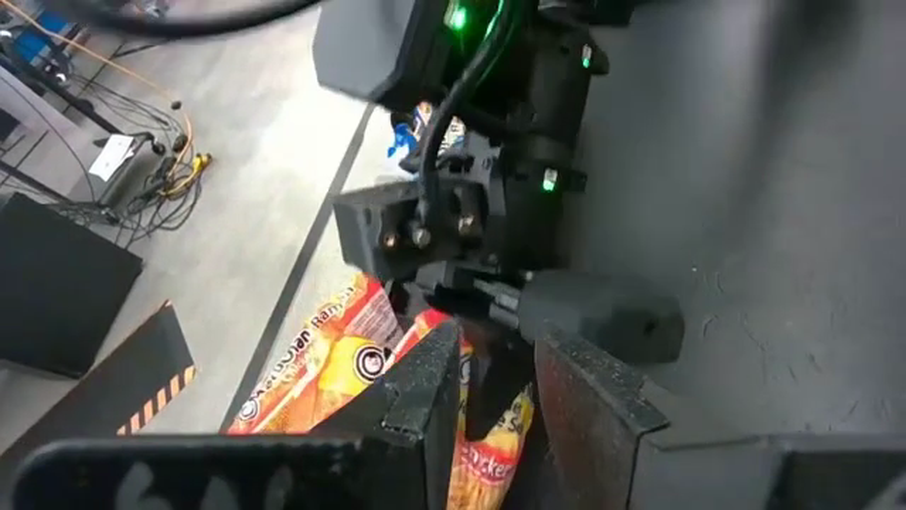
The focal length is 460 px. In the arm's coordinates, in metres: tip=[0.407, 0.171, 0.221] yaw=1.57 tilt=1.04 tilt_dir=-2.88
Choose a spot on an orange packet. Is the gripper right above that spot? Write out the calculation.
Orange packet: pixel (487, 446)
Going straight down, the gripper lands at: (622, 493)
Gap right in the image ≈ -0.055 m
Gap up in the image ≈ 0.014 m
Image right, in the arm's axes = (cos(yaw), sin(yaw)) = (cos(1.57), sin(1.57)) = (0.001, 1.000)
Image up, in the arm's axes = (-sin(yaw), cos(yaw)) = (-1.000, 0.001)
Move = gap right * image right + gap up * image up = -0.055 * (0.001, 1.000) + 0.014 * (-1.000, 0.001) = (-0.014, -0.055) m
Goal = tip + move = (0.407, 0.171) + (-0.014, -0.055) = (0.393, 0.116) m
Distance to move = sqrt((-0.014)^2 + (-0.055)^2) = 0.057 m
Lined up (within 0.02 m)? 0.057 >= 0.02, so no
